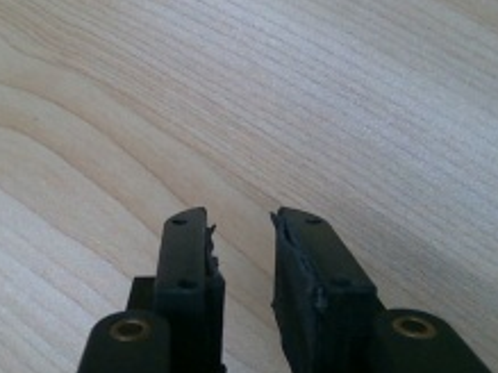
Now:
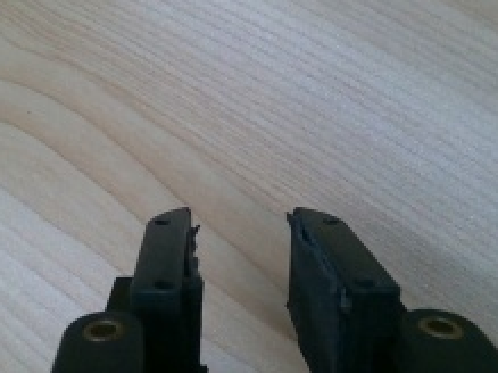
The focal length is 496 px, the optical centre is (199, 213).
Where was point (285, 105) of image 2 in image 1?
[291, 111]
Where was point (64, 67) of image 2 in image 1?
[70, 73]
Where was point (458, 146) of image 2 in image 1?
[464, 152]
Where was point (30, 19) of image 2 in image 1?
[36, 25]
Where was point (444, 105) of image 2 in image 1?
[450, 111]
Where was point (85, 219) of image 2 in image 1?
[92, 225]
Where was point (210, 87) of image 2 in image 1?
[216, 93]
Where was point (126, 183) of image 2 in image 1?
[133, 189]
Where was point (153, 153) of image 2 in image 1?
[160, 159]
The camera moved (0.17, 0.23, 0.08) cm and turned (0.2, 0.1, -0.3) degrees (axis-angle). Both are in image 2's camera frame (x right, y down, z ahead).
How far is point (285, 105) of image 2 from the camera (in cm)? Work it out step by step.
In image 1: (291, 111)
Lens distortion: small
Without the rotation = (291, 111) rotated by (-0.2, -0.1, 0.3) degrees = (291, 113)
Disparity in y = 113 - 105 = 8 px, too small to triangulate
Depth by eye: about 14.3 cm
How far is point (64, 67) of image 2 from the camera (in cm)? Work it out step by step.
In image 1: (70, 73)
Lens distortion: small
Without the rotation = (70, 73) rotated by (-0.2, -0.1, 0.3) degrees = (70, 74)
Disparity in y = 74 - 67 = 7 px, too small to triangulate
Depth by eye: about 16.2 cm
